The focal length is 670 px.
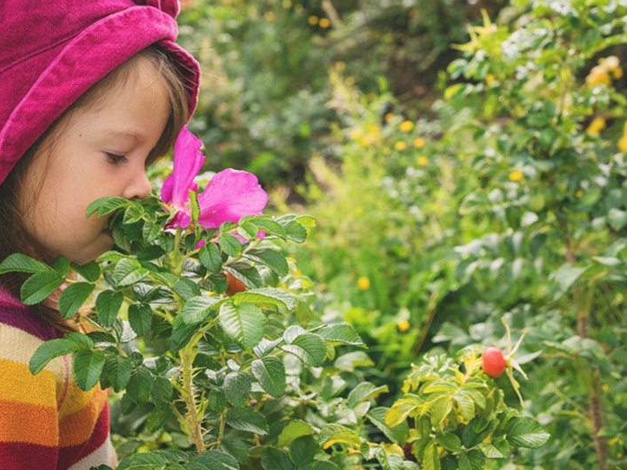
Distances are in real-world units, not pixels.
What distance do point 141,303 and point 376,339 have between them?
1.37 m

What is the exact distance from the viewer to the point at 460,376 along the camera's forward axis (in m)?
1.03

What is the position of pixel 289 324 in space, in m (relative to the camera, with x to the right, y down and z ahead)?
(-0.04, 0.17, 1.25)

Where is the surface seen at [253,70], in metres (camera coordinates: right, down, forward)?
(-0.44, -1.22, 4.97)

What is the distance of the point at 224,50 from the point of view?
4.97 metres

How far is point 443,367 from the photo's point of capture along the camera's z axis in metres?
1.06

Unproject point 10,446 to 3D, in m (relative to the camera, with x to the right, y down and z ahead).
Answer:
(-0.41, 0.28, 0.90)

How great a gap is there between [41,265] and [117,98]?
0.29 meters

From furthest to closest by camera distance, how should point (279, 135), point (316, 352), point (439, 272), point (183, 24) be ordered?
point (183, 24) > point (279, 135) > point (439, 272) > point (316, 352)

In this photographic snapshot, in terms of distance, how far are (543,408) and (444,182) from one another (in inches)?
47.8

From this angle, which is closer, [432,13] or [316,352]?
[316,352]

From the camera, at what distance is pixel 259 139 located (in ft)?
13.9

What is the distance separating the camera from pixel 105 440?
1.21m

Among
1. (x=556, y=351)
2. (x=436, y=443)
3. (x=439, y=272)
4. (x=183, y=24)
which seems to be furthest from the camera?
(x=183, y=24)

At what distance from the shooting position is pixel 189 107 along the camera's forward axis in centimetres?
118

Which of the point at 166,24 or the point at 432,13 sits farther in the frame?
the point at 432,13

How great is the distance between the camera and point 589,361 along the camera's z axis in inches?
60.8

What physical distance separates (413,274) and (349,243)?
1.25ft

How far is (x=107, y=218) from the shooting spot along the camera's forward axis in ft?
3.38

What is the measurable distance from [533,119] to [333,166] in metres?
2.70

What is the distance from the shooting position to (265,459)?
101 centimetres

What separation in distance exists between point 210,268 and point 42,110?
1.15ft

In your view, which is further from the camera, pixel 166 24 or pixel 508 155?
pixel 508 155
